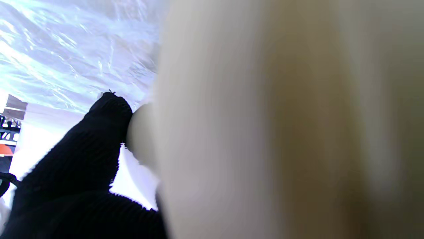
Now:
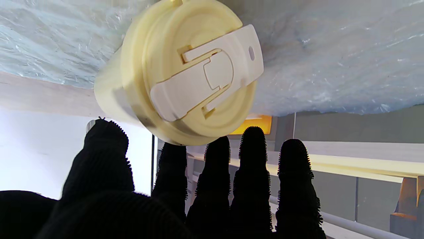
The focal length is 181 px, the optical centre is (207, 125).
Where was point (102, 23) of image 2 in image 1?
[122, 13]
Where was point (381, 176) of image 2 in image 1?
out of view
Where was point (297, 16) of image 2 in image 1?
out of view
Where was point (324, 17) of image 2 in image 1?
out of view
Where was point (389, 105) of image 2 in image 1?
out of view
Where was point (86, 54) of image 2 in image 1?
[112, 77]
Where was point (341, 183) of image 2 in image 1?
out of view
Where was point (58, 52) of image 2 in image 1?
[76, 76]
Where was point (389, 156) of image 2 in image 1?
out of view
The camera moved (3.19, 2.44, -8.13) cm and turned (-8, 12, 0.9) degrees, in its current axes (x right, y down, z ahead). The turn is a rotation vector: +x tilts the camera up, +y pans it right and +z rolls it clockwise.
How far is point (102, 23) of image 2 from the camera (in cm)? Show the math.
Same point in image 1: (122, 13)
Lens distortion: small
Without the rotation = (122, 13) rotated by (8, -12, -0.9) degrees = (53, -44)
Parallax in y = -44 - 23 = -67 px
Pixels from centre = -44 - 125 = -169 px
Depth = (focal length * move down - pixels from centre * move ahead) / parallax = (181 * 2.44 - (-169) * (-8.13)) / (-67) = (441.64 - 1373.97) / (-67) = -932.33 / (-67) = 13.9 cm
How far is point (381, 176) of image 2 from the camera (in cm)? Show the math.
Same point in image 1: out of view, so can't triangulate
Estimated depth: about 32.5 cm
